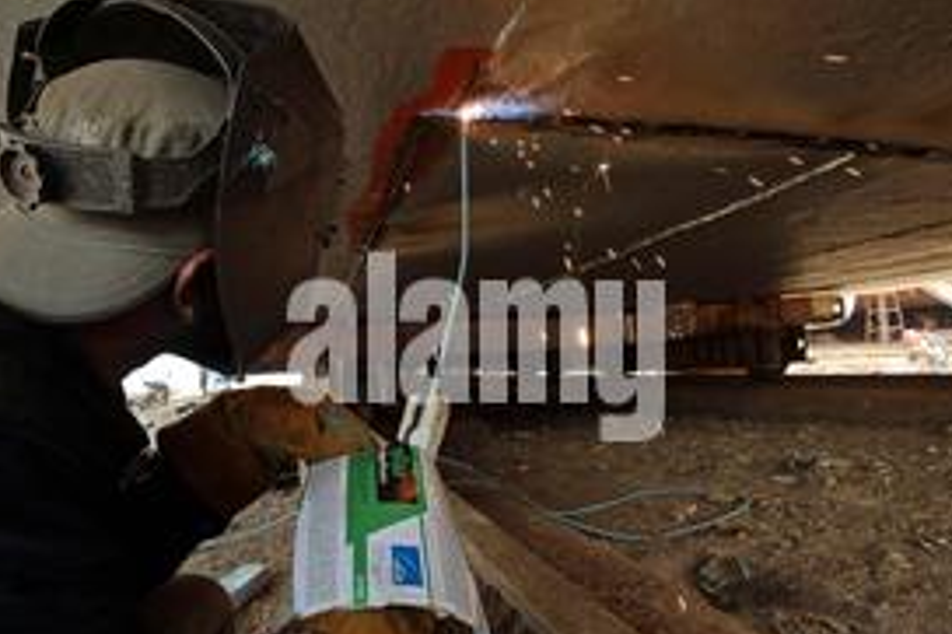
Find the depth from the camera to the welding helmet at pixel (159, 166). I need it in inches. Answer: ~29.8in.
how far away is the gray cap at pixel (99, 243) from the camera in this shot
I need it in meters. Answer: ~0.772m.
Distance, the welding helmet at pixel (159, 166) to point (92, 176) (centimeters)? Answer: ~5.4cm.
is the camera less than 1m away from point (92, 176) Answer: Yep.
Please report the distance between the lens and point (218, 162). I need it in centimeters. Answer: ~78.0cm.
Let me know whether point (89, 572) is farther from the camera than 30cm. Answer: Yep.
